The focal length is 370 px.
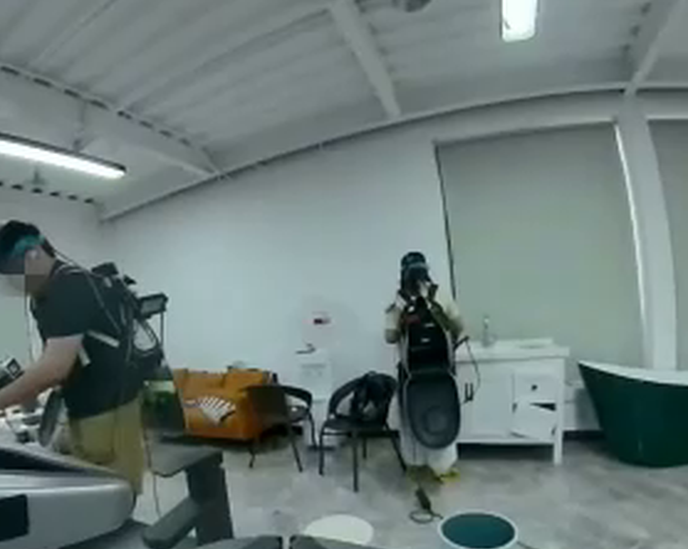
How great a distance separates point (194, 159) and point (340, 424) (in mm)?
2604

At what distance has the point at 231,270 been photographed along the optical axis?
3.486 m

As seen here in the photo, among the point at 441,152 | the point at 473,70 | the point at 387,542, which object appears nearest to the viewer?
the point at 387,542

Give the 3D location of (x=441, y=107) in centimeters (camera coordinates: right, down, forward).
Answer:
(76.0, -129.7, 285.8)

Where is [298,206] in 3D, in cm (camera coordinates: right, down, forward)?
(-40.0, -61.3, 335.3)

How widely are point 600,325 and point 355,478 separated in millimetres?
2205

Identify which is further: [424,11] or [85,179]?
[85,179]

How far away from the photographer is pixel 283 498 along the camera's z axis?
199.7 centimetres

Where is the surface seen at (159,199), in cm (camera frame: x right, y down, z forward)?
(-197.8, -88.0, 382.8)

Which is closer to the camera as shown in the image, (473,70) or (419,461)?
(419,461)

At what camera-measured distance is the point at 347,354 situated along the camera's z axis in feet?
10.129

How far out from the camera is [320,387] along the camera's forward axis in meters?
2.814

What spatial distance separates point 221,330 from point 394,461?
202.6 cm

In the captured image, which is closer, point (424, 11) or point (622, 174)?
point (424, 11)

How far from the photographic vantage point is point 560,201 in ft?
9.295

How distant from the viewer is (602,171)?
274.6 centimetres

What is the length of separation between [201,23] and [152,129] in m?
1.207

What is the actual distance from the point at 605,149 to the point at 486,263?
1.352m

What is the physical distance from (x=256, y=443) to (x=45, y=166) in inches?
127.64

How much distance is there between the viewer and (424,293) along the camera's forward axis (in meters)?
2.120

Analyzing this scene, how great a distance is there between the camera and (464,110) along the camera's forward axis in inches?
119.53

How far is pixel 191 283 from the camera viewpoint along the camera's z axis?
360.6 cm

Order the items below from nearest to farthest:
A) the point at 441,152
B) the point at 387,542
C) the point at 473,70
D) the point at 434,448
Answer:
the point at 387,542 → the point at 434,448 → the point at 473,70 → the point at 441,152
